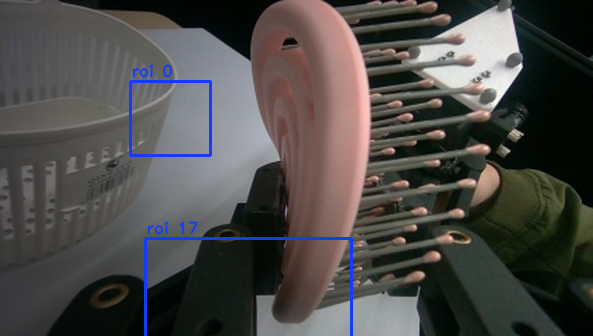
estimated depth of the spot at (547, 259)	248 millimetres
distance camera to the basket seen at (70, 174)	144 millimetres
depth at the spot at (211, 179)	292 millimetres
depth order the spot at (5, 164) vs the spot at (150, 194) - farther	the spot at (150, 194)
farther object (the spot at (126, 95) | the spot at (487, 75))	the spot at (126, 95)
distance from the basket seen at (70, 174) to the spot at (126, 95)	119 millimetres
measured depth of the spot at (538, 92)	1017 millimetres
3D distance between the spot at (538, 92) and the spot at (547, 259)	1034 millimetres
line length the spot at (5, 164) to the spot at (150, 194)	130 millimetres
